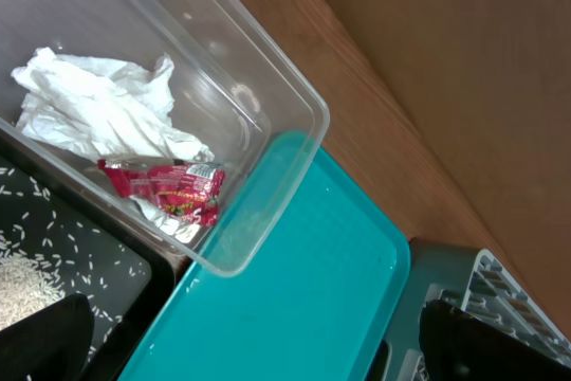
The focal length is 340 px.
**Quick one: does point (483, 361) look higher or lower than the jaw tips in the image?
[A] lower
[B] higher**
A

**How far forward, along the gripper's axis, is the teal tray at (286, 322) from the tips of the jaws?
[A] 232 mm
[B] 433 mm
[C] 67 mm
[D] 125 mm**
A

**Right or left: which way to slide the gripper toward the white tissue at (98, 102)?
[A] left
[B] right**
A

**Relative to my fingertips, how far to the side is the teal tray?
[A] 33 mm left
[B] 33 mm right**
B

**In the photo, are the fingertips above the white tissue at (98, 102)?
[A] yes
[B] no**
B

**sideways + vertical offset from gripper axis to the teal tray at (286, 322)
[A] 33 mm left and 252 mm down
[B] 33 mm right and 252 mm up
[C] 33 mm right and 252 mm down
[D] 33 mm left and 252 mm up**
C

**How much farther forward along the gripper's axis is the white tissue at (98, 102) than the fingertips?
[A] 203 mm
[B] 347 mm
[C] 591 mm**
A

